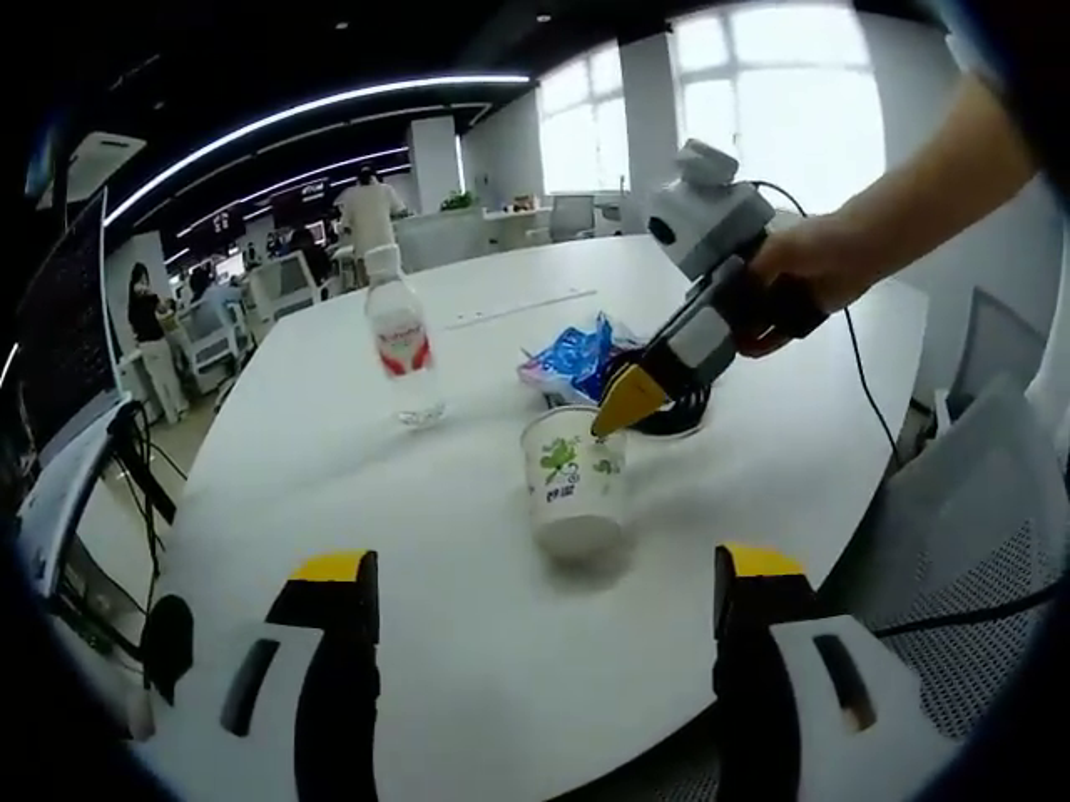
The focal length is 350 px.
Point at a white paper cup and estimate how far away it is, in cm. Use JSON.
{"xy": [577, 477], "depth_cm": 19.7}
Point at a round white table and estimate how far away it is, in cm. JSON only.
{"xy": [418, 552], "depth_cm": 21.8}
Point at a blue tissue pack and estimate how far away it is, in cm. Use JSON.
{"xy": [574, 355], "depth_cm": 35.9}
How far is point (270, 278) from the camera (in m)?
1.895
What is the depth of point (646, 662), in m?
0.145
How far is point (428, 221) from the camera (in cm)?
153.5
